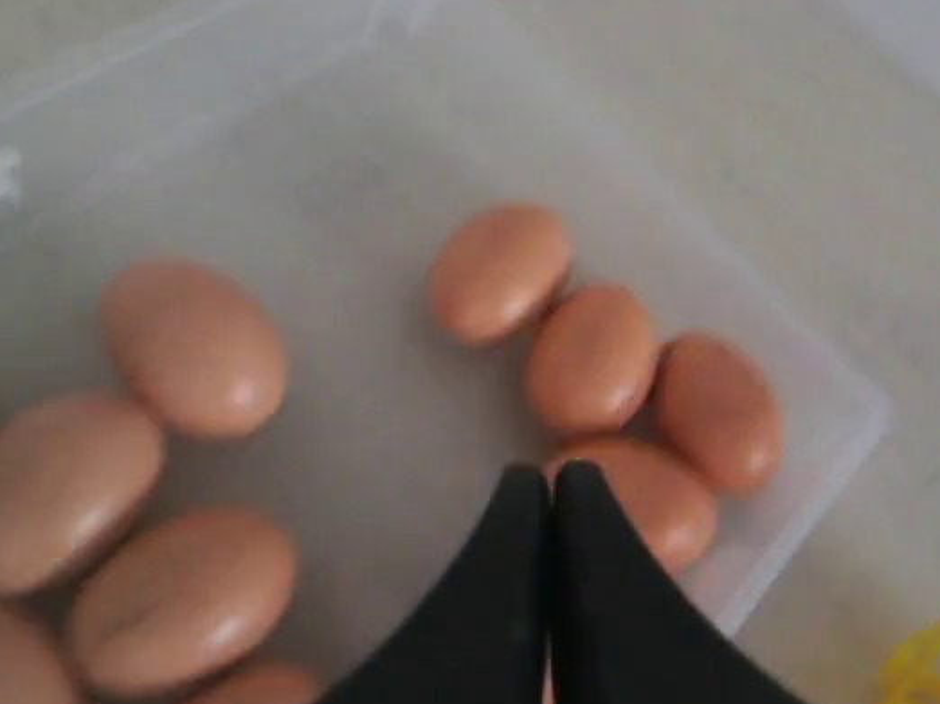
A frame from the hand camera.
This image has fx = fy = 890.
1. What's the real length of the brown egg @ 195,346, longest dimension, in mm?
That's around 57 mm.
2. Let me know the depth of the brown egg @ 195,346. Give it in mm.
239 mm from the camera.
